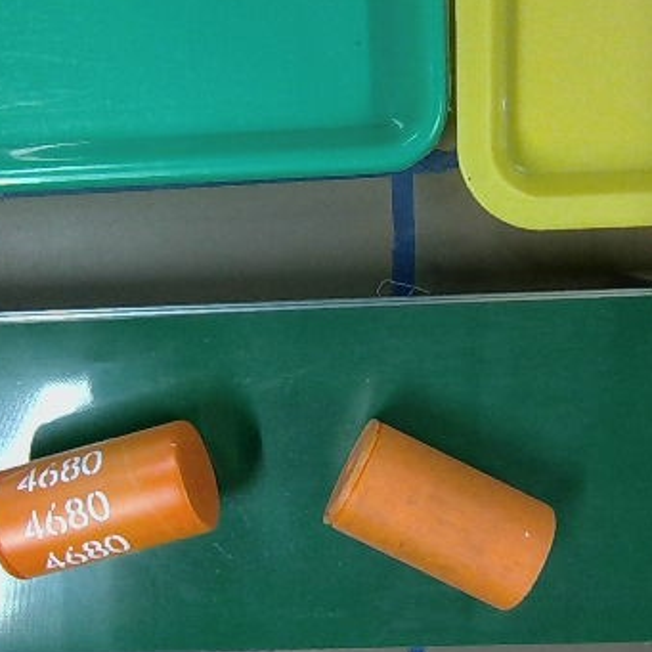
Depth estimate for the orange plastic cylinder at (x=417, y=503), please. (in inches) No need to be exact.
The camera is 13in from the orange plastic cylinder at (x=417, y=503).
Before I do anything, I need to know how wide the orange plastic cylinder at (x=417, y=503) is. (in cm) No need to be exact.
About 4cm across.
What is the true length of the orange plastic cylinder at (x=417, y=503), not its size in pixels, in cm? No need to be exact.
It measures roughly 8cm.
